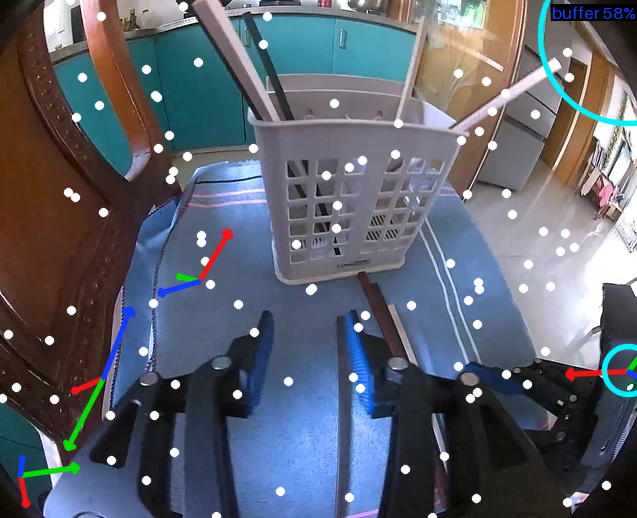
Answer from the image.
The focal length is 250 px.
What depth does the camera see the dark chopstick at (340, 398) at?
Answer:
166 millimeters
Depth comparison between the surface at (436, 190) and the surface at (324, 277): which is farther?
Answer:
The surface at (324, 277)
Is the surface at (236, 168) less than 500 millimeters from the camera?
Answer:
Yes
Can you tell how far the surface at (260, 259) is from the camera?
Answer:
242 millimeters
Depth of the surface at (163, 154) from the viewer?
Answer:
234 millimeters
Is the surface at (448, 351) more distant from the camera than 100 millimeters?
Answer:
Yes
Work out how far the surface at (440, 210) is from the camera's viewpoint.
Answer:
284 millimeters
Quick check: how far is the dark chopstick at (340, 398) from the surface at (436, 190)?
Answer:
177 millimeters
